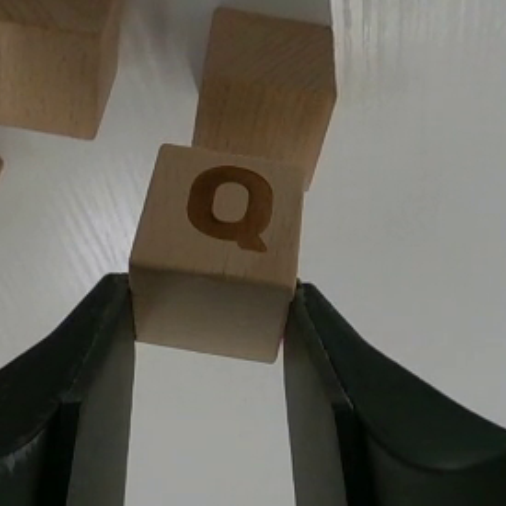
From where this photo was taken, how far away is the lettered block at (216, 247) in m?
0.134 metres
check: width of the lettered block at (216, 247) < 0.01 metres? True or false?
False
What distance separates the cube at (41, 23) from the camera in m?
0.153 metres
